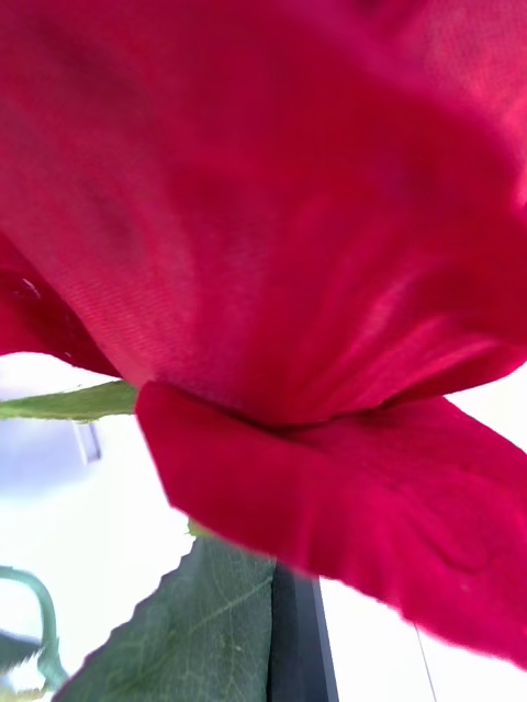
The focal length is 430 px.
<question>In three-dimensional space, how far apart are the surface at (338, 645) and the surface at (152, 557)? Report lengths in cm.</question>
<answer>Approximately 9.0 centimetres</answer>
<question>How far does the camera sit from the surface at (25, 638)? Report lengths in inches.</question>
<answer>Approximately 5.9 inches</answer>
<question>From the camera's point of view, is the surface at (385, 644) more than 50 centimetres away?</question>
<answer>No</answer>
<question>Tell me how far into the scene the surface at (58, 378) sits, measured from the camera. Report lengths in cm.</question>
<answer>Approximately 16.0 centimetres</answer>
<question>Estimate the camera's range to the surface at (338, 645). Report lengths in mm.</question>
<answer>Approximately 182 millimetres</answer>
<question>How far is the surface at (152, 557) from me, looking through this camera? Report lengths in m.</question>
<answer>Approximately 0.164 metres</answer>
